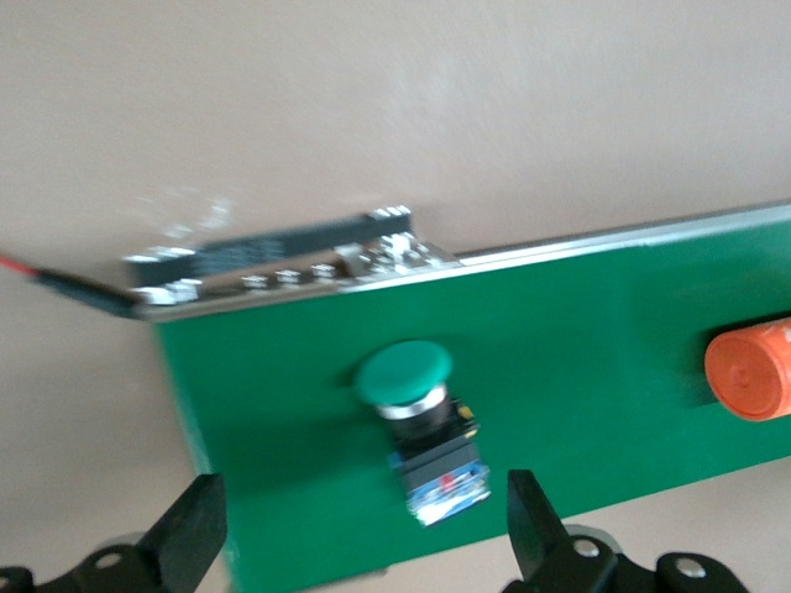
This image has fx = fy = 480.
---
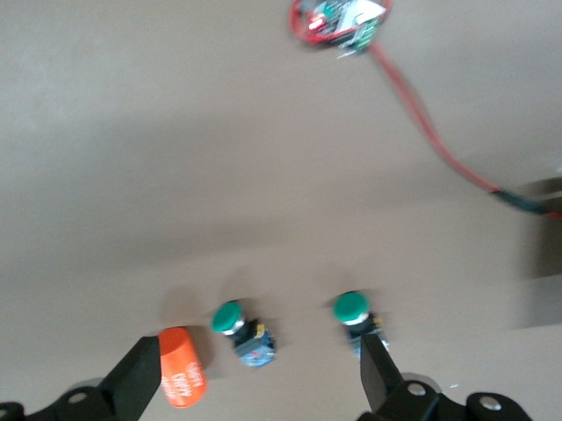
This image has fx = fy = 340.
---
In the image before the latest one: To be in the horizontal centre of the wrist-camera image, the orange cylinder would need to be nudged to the left.
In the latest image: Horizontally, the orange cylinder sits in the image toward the left.
